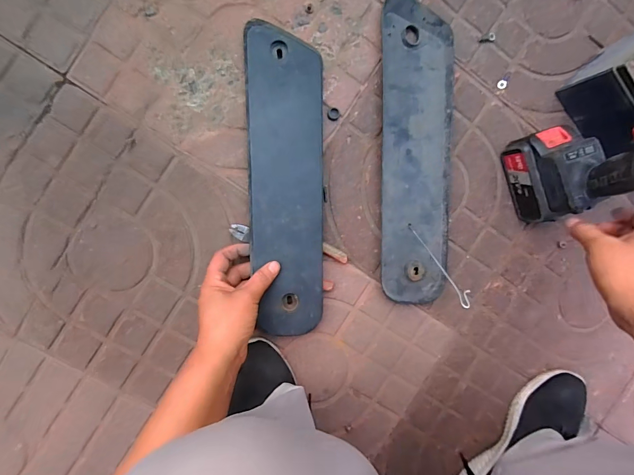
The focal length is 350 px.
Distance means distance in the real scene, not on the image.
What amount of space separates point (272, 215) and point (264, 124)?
0.108 metres

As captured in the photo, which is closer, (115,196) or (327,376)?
(115,196)

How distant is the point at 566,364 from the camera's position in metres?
0.530

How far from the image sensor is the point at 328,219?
462 mm

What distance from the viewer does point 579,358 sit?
53.2cm

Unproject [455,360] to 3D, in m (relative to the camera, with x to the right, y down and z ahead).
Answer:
(0.200, 0.178, 0.507)

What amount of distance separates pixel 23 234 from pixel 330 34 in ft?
1.456

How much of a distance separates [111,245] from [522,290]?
0.559 m

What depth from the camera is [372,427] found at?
492 millimetres

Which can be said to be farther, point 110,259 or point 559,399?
point 559,399

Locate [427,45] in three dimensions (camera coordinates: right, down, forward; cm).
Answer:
(14.2, -24.8, 45.2)

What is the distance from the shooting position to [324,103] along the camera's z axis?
17.57 inches

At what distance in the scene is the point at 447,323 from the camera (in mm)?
502

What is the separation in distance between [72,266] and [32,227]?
0.206 ft

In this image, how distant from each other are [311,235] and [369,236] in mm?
87

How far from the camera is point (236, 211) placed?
1.469ft

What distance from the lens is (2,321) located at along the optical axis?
417 millimetres

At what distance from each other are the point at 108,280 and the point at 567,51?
0.684m

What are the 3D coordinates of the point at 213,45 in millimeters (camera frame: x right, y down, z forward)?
(-127, -235, 428)

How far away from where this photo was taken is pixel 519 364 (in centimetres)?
52.6

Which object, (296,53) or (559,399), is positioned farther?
(559,399)
